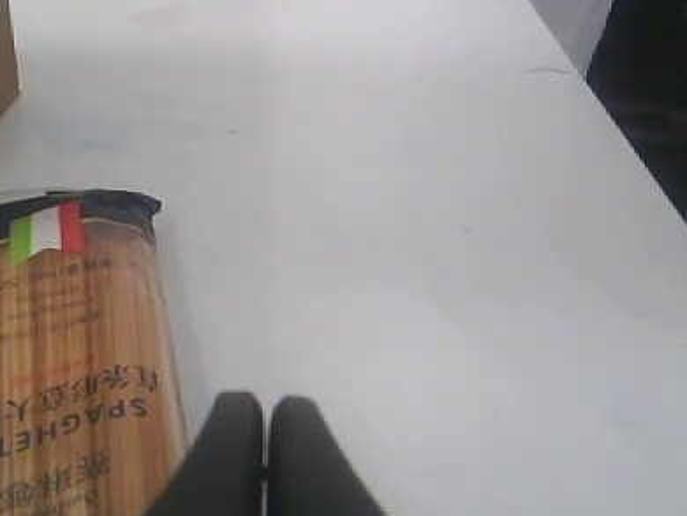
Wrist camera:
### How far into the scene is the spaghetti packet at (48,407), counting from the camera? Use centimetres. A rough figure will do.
27 centimetres.

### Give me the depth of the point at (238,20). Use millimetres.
602 millimetres.

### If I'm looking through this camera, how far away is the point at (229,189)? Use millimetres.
435 millimetres.

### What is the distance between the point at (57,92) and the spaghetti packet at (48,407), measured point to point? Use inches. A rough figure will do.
11 inches.

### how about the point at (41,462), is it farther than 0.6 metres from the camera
No.

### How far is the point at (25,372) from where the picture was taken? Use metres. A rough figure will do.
0.29 metres.

